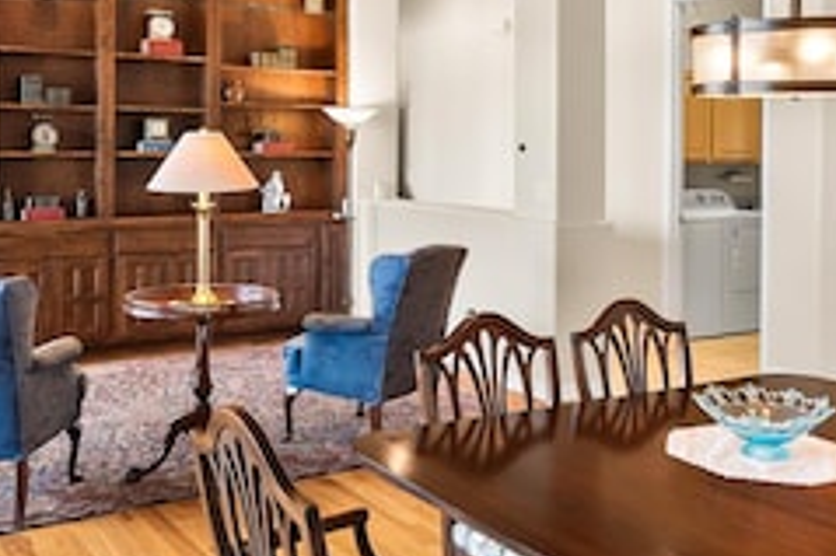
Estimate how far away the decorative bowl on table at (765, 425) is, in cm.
223.8
